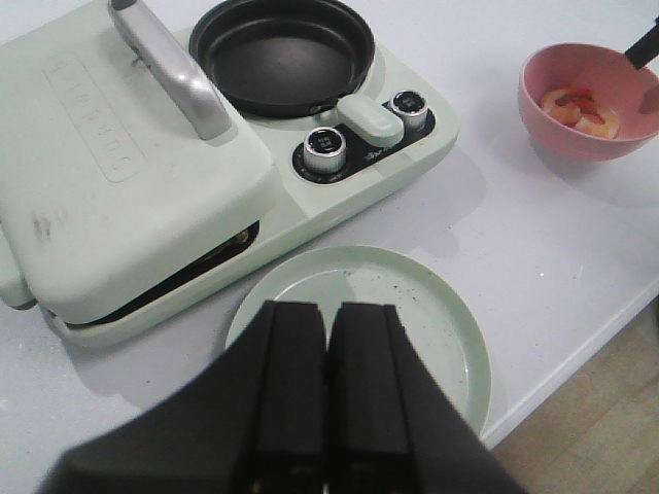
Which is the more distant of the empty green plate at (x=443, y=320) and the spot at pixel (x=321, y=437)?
the empty green plate at (x=443, y=320)
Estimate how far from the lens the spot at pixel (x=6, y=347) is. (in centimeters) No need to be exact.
37 centimeters
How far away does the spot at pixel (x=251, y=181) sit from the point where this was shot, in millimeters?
317 millimeters
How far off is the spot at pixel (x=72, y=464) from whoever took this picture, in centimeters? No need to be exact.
6 centimeters
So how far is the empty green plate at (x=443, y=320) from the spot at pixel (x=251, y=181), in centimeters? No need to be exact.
18 centimeters
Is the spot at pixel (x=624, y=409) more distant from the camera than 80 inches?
no
